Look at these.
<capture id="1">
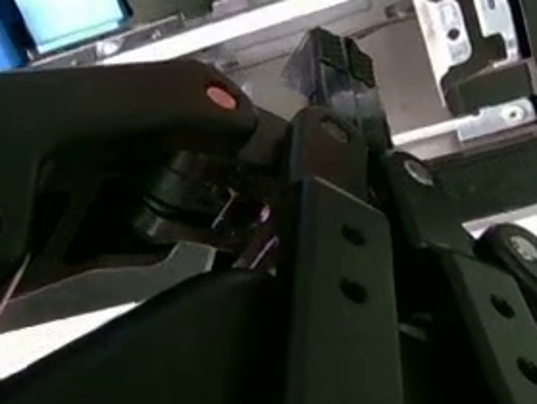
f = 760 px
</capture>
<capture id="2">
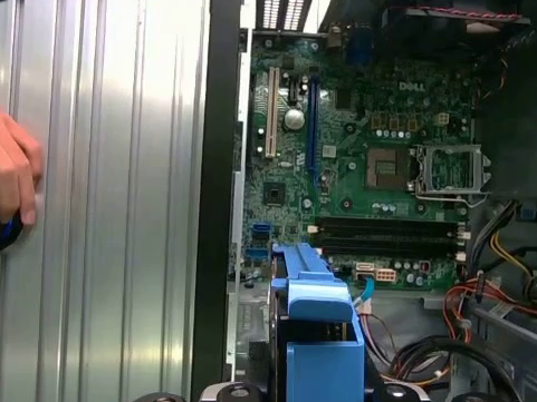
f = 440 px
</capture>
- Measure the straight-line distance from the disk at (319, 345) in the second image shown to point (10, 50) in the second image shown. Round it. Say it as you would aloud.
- Forty-six centimetres.
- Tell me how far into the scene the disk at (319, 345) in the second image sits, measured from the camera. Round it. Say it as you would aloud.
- Eleven centimetres.
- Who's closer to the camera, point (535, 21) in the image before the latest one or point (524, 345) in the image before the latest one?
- Point (524, 345) in the image before the latest one.
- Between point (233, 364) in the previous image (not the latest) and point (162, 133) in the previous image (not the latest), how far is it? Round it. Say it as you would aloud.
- Four centimetres.
